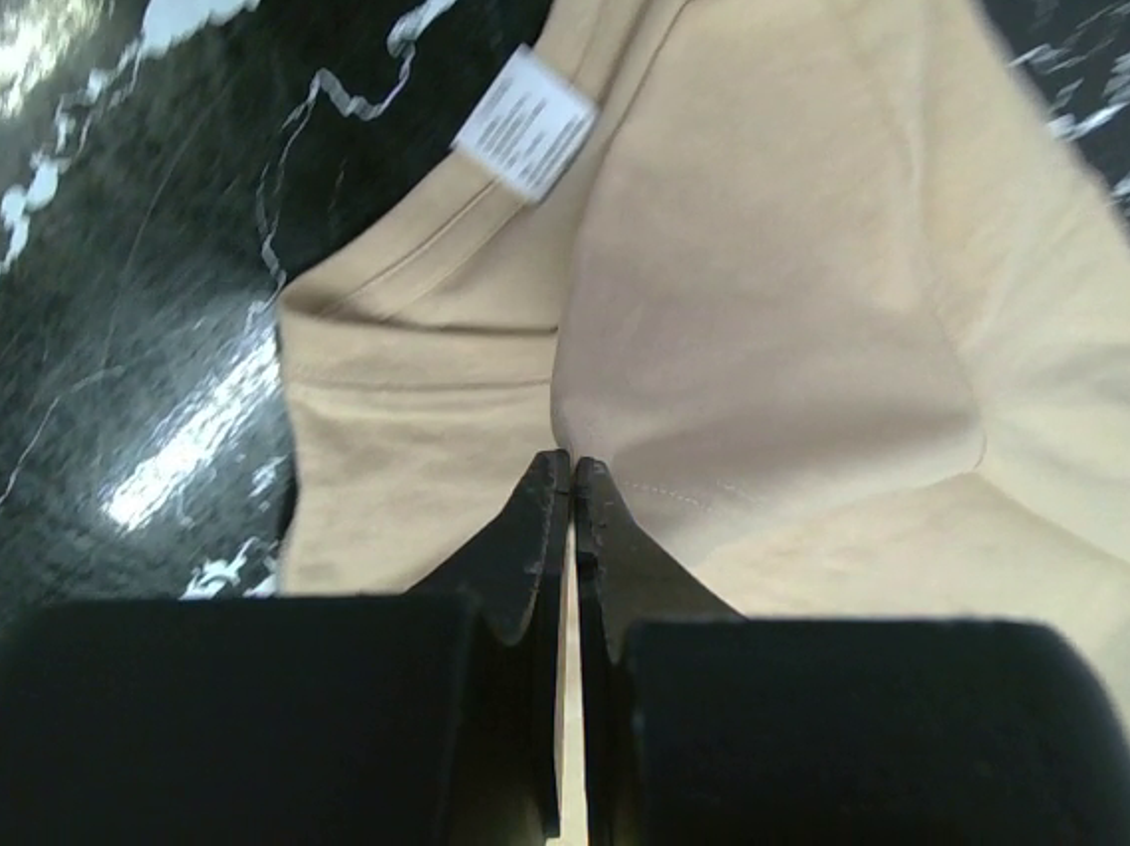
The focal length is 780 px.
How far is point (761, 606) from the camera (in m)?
0.335
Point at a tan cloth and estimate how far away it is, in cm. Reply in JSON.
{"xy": [874, 364], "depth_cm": 28.5}
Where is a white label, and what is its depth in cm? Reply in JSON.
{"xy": [531, 122], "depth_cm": 21.7}
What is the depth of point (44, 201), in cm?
18.0
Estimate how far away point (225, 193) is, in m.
0.195
